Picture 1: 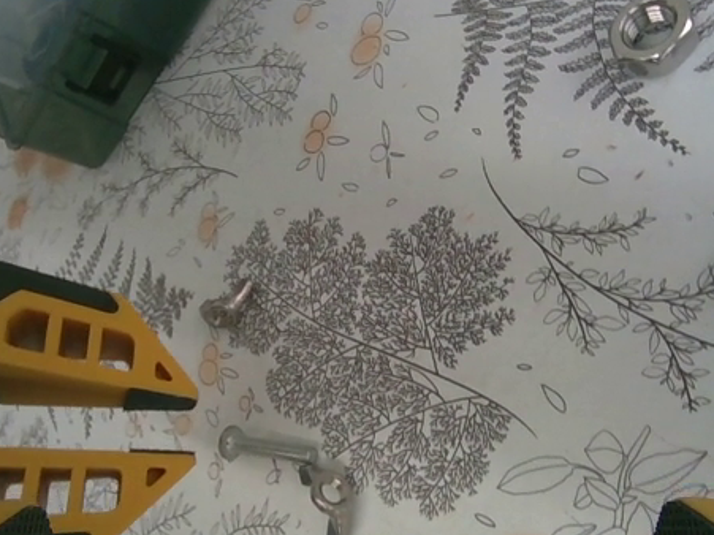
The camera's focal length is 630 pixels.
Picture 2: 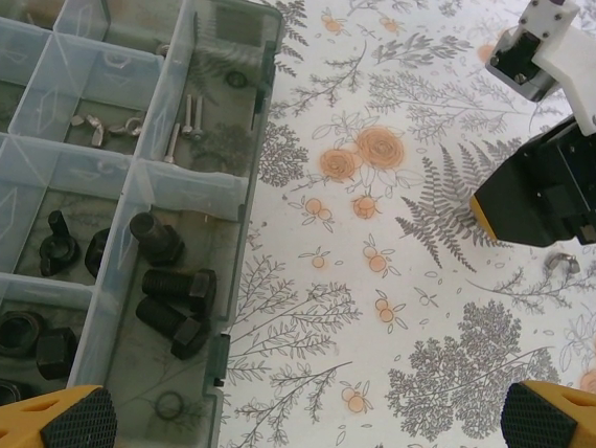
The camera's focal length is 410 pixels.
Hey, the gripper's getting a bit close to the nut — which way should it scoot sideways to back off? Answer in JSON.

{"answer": "right"}

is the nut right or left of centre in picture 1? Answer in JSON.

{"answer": "right"}

